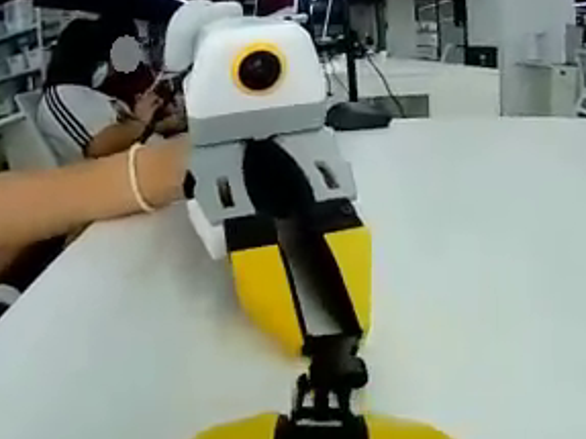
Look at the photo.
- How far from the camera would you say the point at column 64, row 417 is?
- 139 millimetres.
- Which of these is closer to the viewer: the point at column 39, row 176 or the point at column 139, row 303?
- The point at column 139, row 303.
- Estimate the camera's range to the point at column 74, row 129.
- 1171 millimetres.
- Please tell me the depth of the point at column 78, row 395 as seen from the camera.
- 152 millimetres.
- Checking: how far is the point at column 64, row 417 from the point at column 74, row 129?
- 1229 millimetres.
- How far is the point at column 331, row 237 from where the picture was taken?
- 188 millimetres.
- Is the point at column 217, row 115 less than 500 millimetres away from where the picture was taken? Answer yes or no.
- Yes.
